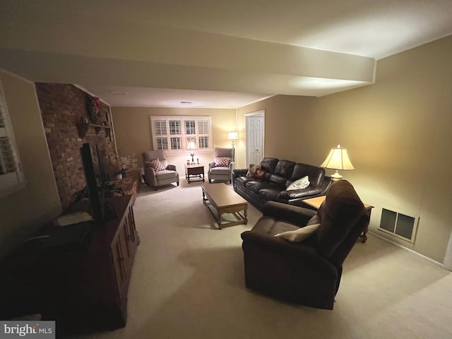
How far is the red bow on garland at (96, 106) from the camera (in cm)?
371.1
